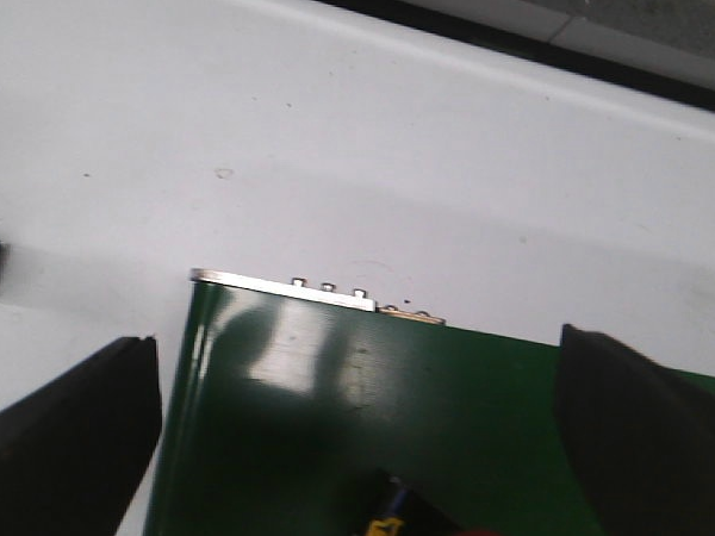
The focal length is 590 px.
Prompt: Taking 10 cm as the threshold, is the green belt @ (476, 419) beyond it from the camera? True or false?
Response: true

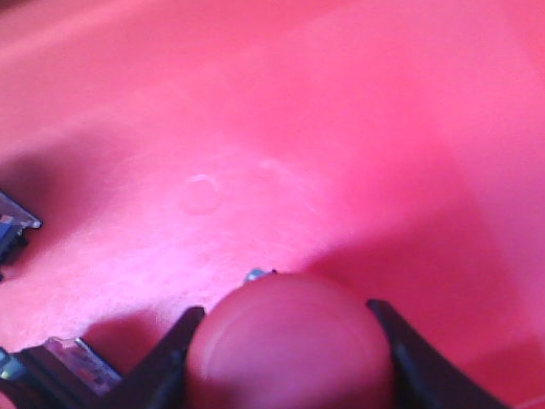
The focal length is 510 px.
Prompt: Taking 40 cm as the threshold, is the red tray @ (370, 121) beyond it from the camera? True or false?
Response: false

